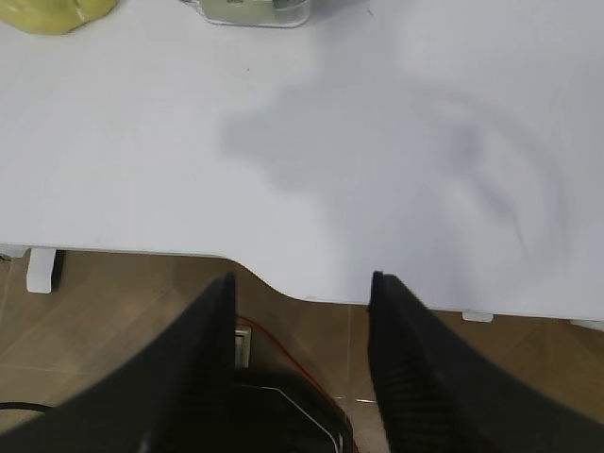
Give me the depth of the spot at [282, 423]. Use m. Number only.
0.893
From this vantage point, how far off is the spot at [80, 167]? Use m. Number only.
0.319
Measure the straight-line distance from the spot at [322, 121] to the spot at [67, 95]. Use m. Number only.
0.183
